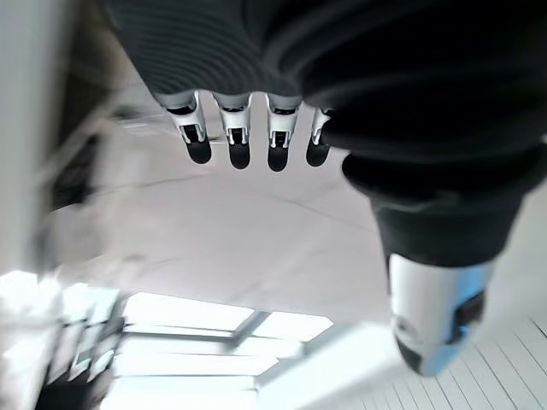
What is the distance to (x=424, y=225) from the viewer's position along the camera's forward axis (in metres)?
0.08

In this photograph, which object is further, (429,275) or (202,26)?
(429,275)

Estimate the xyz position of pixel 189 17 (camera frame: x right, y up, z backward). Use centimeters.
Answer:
(-2.2, 4.9, -6.5)

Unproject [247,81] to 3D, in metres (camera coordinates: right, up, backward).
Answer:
(-0.010, 0.043, -0.084)

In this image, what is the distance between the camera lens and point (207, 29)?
65mm

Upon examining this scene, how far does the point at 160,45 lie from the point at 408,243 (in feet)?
0.30

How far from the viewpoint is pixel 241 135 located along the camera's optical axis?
0.17m

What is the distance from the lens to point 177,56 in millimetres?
77

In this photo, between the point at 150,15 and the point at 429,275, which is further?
the point at 429,275

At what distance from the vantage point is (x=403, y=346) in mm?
129

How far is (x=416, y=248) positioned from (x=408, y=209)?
18 millimetres

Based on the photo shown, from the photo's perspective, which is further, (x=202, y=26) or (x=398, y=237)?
(x=398, y=237)

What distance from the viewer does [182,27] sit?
67mm

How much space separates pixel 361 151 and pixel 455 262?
0.162 feet

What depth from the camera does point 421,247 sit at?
84 mm

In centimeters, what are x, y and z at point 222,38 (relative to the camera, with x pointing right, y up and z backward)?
(-1.4, 4.5, -6.6)

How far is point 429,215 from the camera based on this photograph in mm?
72

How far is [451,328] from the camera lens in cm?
10.7

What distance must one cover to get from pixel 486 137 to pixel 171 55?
8.2 centimetres

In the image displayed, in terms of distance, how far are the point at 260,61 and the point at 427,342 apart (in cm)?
12.5

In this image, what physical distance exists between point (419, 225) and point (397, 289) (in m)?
0.04
